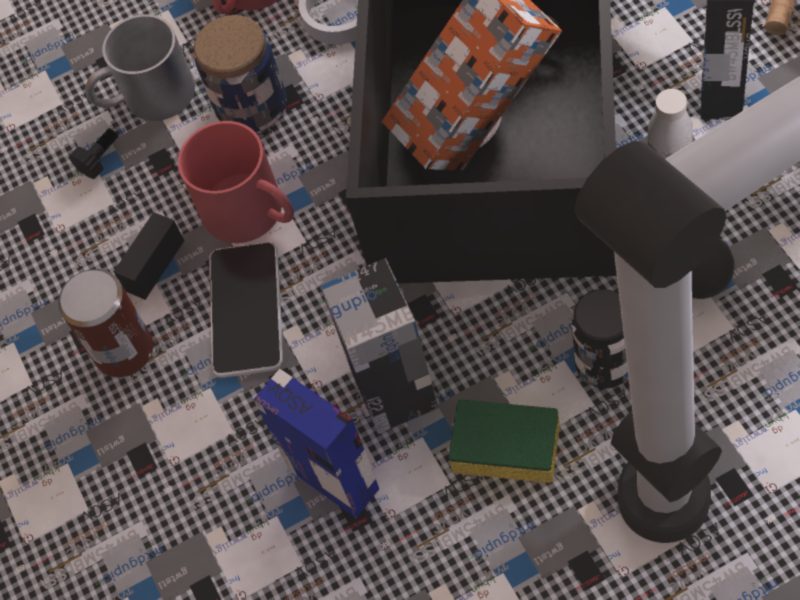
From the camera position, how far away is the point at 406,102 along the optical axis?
63.08 inches

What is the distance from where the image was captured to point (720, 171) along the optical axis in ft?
3.291

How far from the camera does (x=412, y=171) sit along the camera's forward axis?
1.691 metres

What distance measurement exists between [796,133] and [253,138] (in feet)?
2.376

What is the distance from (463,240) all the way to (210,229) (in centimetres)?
30.0

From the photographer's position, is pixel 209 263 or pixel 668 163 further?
pixel 209 263

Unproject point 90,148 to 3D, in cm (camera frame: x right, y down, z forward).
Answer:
(-35.0, -17.1, 173.7)

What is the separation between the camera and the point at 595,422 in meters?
1.521

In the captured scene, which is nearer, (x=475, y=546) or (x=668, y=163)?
(x=668, y=163)

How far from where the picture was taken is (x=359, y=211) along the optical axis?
1505 mm

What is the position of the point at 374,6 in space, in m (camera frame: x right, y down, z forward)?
(-0.027, -0.313, 1.640)

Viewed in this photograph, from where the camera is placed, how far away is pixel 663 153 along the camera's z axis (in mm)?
1562

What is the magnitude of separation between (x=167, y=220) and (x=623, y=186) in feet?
2.585

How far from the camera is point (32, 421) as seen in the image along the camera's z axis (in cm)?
160.7

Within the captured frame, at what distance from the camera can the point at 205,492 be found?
154.1 cm

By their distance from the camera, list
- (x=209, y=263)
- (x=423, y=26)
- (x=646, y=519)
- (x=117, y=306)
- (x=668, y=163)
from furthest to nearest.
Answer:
(x=423, y=26) → (x=209, y=263) → (x=117, y=306) → (x=646, y=519) → (x=668, y=163)

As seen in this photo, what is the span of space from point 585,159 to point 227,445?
1.619ft

